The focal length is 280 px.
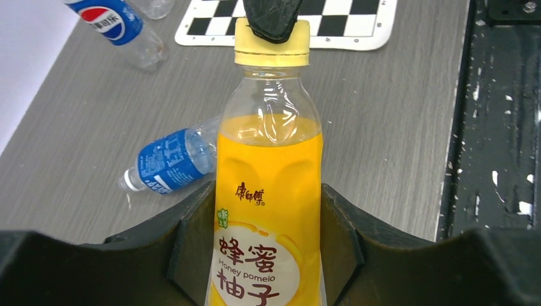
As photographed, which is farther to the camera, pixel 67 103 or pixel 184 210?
pixel 67 103

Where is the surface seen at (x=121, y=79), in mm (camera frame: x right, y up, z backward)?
(-258, 129, -475)

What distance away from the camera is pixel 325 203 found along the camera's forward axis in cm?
11.6

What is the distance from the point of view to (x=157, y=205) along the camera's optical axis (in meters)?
0.368

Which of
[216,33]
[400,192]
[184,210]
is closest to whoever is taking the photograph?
[184,210]

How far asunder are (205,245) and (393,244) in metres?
0.078

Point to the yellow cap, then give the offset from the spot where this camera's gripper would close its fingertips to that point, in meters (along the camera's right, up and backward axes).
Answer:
(272, 54), offset (0.004, 0.056, 0.046)

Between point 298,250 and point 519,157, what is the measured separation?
0.890 ft

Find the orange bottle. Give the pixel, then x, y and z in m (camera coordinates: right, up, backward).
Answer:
(268,159), at (-0.001, -0.002, -0.110)

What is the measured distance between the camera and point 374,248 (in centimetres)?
6.2

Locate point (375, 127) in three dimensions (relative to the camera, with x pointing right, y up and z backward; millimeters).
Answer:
(121, 29, -316)

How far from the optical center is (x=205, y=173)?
32.6cm

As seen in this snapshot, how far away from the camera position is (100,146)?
1.431ft

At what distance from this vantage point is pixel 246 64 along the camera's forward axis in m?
0.107

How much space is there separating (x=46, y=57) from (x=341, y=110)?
60.5cm

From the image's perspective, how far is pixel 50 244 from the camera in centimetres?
3.9

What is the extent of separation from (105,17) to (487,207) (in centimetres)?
48.9

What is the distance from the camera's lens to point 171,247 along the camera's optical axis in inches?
3.04

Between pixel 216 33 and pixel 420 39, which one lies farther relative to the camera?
pixel 216 33
